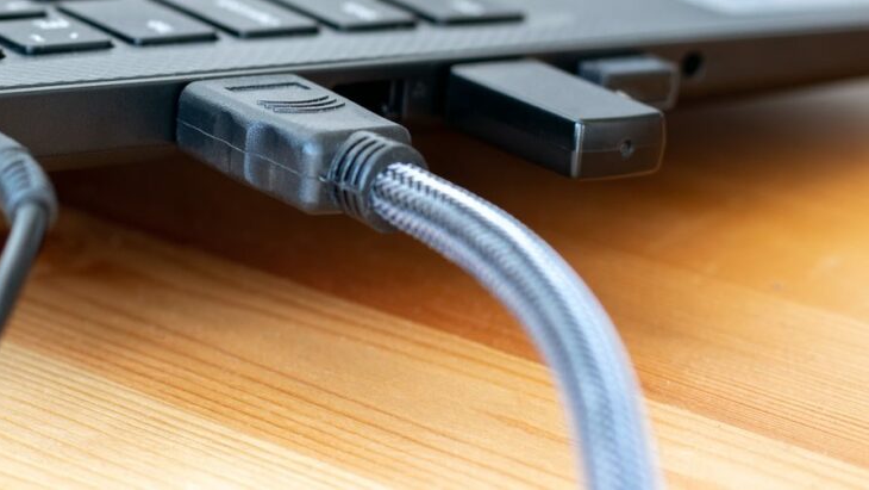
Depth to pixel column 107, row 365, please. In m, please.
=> 0.339 m
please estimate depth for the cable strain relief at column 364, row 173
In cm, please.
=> 31.4 cm
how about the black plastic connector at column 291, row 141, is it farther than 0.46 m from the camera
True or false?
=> false
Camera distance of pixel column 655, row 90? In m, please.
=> 0.382 m
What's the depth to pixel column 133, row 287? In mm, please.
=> 367 mm
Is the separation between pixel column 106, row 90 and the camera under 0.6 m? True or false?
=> true
